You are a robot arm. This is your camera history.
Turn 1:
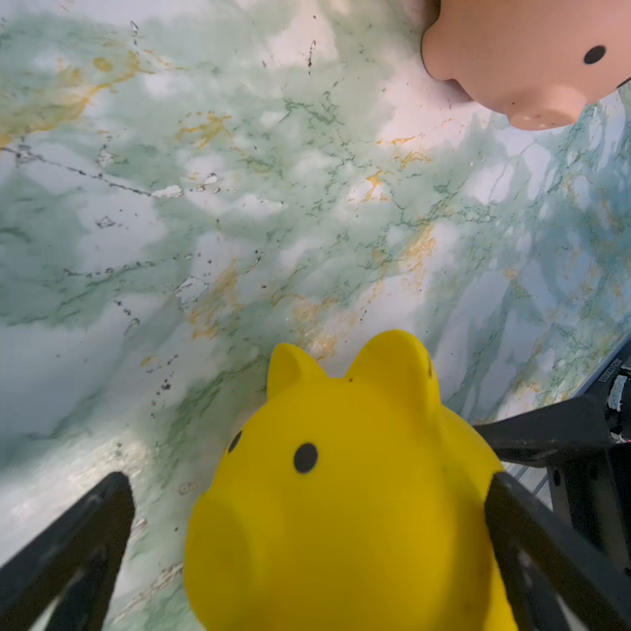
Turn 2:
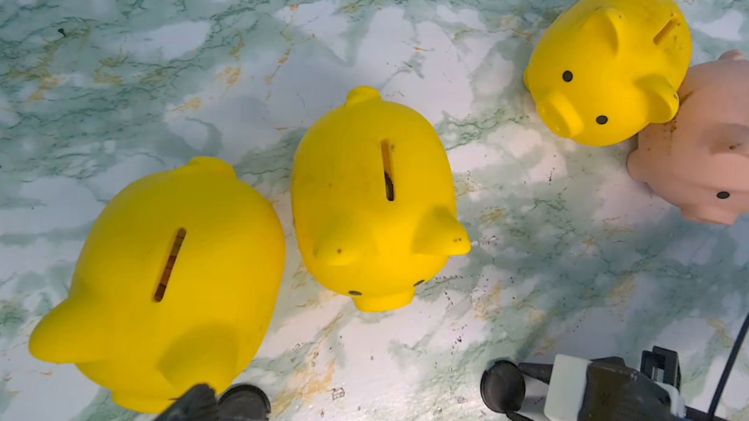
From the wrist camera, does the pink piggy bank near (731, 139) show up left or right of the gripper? Right.
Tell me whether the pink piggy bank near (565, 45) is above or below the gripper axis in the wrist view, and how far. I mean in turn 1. 0.103 meters up.
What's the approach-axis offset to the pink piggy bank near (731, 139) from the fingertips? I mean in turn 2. Roughly 0.193 meters.
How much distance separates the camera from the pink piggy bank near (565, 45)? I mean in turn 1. Roughly 0.153 meters.
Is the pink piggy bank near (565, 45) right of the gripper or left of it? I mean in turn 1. Right.
